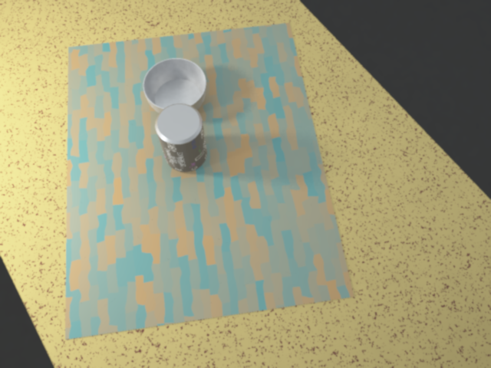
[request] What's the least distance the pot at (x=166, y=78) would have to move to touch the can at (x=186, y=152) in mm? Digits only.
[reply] 25
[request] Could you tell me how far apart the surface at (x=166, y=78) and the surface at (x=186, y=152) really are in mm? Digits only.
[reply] 209
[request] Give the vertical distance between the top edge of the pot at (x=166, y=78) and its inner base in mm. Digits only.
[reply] 45
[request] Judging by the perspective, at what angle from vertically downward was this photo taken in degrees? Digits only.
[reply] 24
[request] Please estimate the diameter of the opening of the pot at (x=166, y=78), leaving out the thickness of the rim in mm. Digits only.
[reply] 109
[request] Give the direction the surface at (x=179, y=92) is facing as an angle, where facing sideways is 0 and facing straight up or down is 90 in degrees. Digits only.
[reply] 90
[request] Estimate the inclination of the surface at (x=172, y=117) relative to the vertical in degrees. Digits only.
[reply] 90
